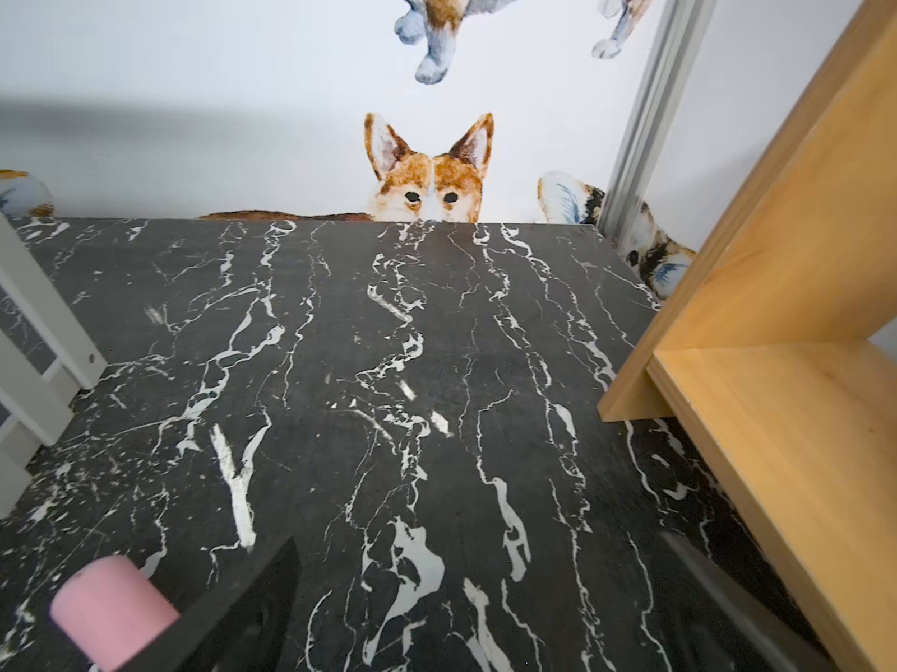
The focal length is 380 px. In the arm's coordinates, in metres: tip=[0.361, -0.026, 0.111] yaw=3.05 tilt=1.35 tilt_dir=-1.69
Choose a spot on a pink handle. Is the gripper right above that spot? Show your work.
Pink handle: at (112, 612)
Going straight down, the gripper lands at: (463, 671)
Error right in the picture ≈ -0.138 m
Error up in the picture ≈ 0.008 m
Picture right, in the arm's axes = (cos(yaw), sin(yaw)) = (cos(3.05), sin(3.05)) = (-0.996, 0.091)
Picture up, in the arm's axes = (-sin(yaw), cos(yaw)) = (-0.091, -0.996)
Move = error right * picture right + error up * picture up = -0.138 * (-0.996, 0.091) + 0.008 * (-0.091, -0.996) = (0.137, -0.021) m
Target = tip + move = (0.361, -0.026) + (0.137, -0.021) = (0.498, -0.047) m
Length of the move = sqrt(0.137^2 + (-0.021)^2) = 0.139 m
Lined up (within 0.02 m)? 0.139 >= 0.02, so no
